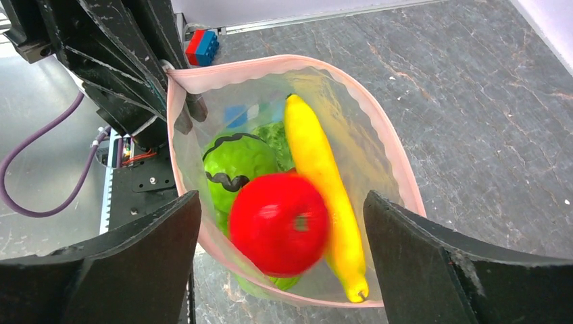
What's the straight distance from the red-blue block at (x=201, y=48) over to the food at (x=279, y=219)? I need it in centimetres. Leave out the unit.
46.4
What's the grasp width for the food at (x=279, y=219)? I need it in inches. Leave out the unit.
2.7
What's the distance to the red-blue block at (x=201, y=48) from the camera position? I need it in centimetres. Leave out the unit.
54.1
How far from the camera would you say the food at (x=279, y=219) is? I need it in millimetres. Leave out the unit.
179
